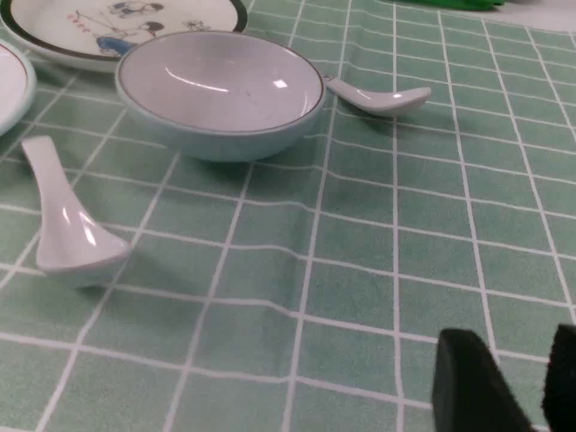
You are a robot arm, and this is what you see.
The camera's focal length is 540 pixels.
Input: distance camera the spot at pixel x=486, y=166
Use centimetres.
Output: 38.8 centimetres
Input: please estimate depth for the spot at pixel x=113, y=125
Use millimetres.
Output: 376 millimetres
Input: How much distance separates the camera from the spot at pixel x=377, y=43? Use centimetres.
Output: 51.6 centimetres
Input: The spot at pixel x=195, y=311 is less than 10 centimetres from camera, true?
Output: no
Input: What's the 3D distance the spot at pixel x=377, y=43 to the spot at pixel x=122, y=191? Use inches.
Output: 11.8 inches
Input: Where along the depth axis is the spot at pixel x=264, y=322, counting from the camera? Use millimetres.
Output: 267 millimetres
